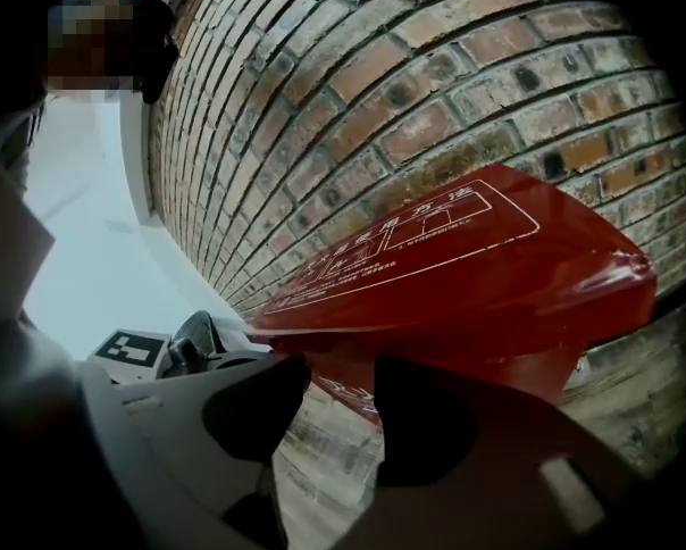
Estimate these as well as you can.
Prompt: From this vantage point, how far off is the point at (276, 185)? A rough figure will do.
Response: 32 cm

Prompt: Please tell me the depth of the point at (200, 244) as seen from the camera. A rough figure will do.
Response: 69 cm

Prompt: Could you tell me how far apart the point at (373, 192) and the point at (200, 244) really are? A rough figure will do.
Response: 87 cm

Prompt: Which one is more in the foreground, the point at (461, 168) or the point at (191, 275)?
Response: the point at (461, 168)

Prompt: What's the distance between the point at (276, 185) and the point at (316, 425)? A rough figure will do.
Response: 86 cm

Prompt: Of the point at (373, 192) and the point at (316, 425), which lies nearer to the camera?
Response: the point at (373, 192)

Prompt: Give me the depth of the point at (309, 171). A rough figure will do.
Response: 28 cm

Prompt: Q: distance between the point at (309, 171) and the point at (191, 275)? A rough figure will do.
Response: 120 cm

